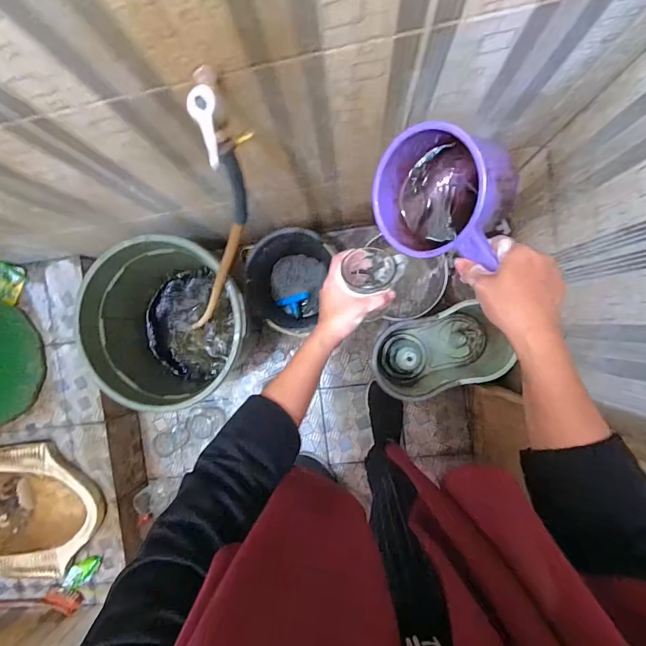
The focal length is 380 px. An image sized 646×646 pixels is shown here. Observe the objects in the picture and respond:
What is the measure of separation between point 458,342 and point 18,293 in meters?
1.353

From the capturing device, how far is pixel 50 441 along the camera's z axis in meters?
1.116

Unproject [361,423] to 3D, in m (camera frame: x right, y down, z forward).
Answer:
(0.122, 0.322, 1.203)

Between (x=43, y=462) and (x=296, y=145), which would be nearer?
(x=296, y=145)

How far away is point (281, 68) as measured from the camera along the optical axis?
0.468m

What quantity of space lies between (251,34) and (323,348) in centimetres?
34.4

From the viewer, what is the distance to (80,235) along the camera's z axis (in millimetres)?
972

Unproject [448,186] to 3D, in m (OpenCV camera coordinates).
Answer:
(0.155, -0.167, 0.493)

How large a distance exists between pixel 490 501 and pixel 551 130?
0.717 m

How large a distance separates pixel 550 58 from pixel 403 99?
18.4 cm

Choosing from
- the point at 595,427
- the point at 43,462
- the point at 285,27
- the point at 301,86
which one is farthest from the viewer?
the point at 43,462

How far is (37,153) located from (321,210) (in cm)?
61.3

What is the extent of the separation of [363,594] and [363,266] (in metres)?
0.401

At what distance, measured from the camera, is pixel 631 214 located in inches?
23.15

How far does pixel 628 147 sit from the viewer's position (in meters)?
0.587

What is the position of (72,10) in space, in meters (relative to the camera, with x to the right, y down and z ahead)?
(-0.227, -0.280, 0.353)

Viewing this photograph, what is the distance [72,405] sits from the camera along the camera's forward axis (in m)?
1.096

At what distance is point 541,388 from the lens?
338 mm

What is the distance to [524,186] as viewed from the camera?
90.9 cm

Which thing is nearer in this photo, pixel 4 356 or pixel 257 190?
pixel 257 190

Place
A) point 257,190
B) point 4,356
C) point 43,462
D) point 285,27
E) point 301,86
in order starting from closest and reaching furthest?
point 285,27 < point 301,86 < point 257,190 < point 43,462 < point 4,356

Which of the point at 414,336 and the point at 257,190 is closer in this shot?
the point at 257,190

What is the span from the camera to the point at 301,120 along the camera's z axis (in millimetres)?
582
